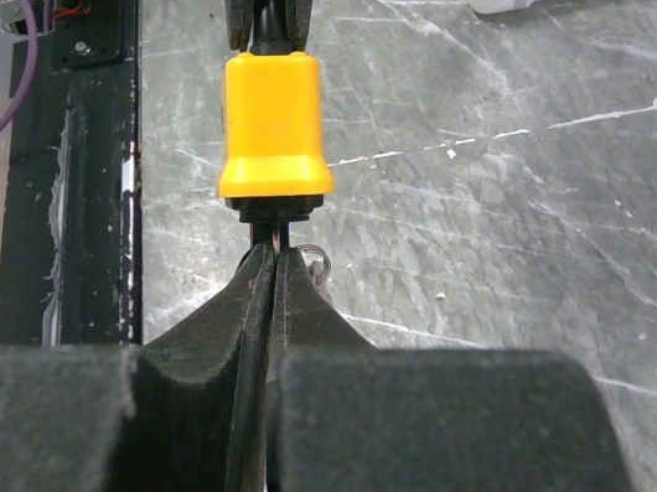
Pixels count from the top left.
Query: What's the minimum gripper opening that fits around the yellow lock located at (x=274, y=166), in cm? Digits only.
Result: 2
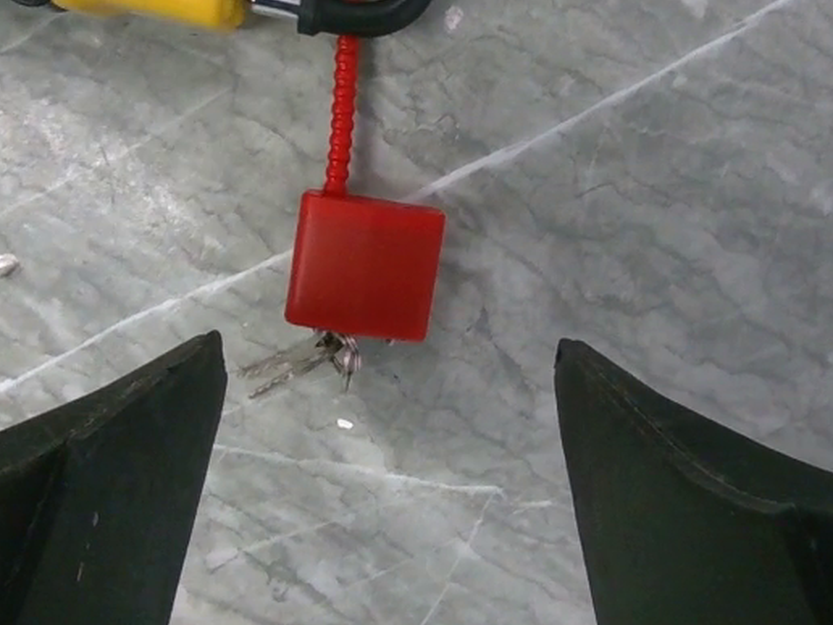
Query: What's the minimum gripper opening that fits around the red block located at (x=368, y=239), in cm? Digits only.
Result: 3
